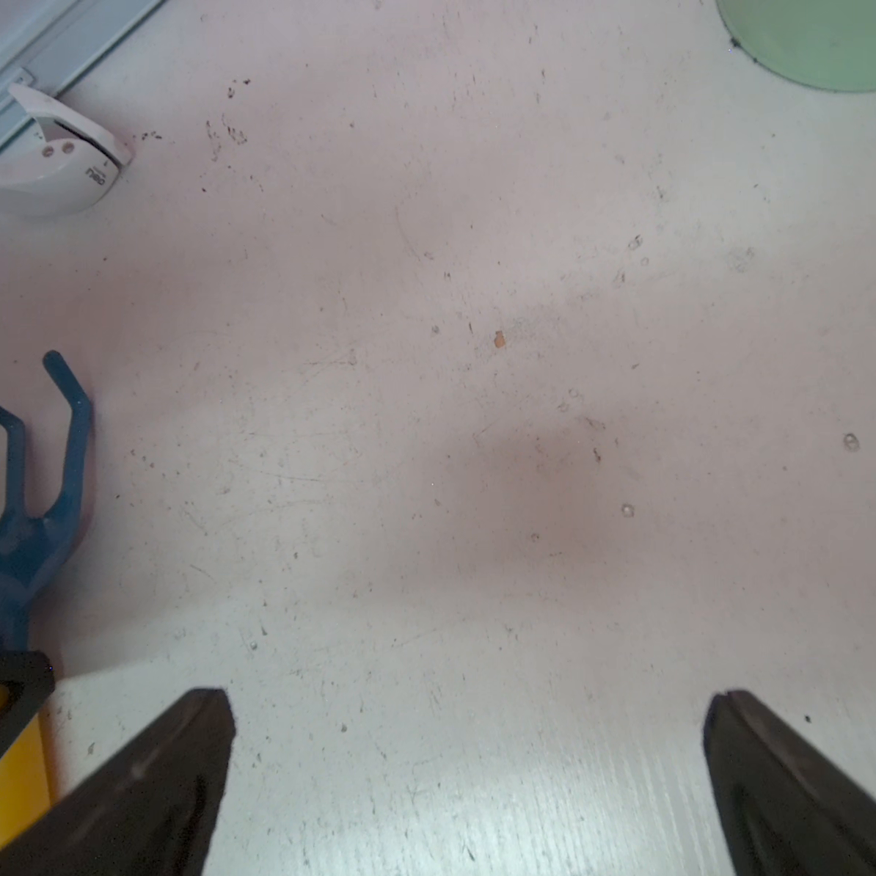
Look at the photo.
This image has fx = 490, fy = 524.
<question>Tell me the gap between the fingertips and the yellow handle seen at (9, 805). Use m.</question>
<answer>I estimate 0.202m.</answer>
<question>remaining end effector advance to the pale green cup seen at (836, 44) (m)?</question>
<answer>0.158m or so.</answer>
<question>In the tool frame, what's the up-or-down component of the offset to the pale green cup seen at (836, 44) from the tool axis (m)?</question>
<answer>Should be 0.128m up.</answer>
